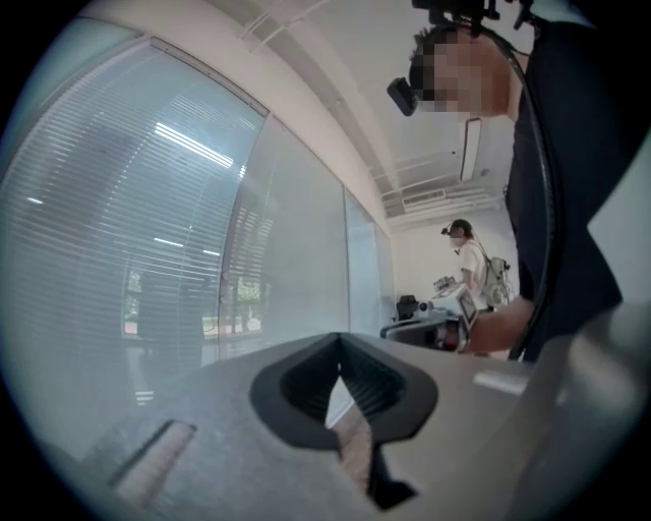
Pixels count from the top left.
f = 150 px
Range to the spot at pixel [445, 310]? Its depth is about 8.4in.
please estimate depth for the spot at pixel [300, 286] Its depth is about 33.0in.
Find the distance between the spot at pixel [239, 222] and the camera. Around 23.1in.
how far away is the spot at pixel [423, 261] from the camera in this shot Looks like 111.3in.
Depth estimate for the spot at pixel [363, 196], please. Roughly 81.7in.
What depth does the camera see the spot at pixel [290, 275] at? I'd say 31.1in.
